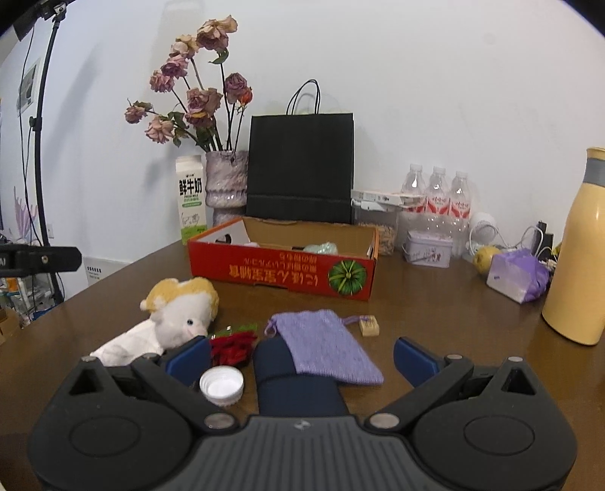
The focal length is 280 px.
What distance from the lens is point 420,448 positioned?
0.044m

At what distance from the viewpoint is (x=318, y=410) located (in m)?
0.198

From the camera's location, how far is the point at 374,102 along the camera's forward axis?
1.995 ft

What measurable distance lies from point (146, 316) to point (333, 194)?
453 millimetres

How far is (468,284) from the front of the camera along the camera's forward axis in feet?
1.609

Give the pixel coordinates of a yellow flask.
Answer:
(578, 256)

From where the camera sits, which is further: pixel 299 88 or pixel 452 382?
pixel 299 88

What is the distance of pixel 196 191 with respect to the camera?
2.140 feet

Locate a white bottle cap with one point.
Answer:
[221,386]

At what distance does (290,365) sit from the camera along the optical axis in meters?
0.242

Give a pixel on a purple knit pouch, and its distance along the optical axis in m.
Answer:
(325,344), 0.286 m

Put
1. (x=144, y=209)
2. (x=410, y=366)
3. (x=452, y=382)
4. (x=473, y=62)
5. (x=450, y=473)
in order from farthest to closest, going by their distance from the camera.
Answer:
1. (x=144, y=209)
2. (x=473, y=62)
3. (x=410, y=366)
4. (x=452, y=382)
5. (x=450, y=473)

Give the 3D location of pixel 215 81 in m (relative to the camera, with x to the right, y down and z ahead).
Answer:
(-0.265, -0.573, 0.673)

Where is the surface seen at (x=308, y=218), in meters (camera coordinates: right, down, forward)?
(0.012, -0.123, 0.642)

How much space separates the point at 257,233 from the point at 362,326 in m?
0.414

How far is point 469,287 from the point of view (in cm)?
47.7

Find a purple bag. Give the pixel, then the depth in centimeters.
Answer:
[517, 276], 41.3 centimeters

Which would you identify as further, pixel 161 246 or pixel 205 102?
pixel 161 246

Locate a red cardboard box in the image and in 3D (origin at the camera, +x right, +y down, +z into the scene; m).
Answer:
[280,274], at (-0.037, 0.003, 0.445)

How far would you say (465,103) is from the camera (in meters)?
0.541

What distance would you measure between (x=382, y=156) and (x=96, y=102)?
1155 mm

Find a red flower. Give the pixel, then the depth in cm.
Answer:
[230, 344], 26.2 cm

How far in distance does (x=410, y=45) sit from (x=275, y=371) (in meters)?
0.800
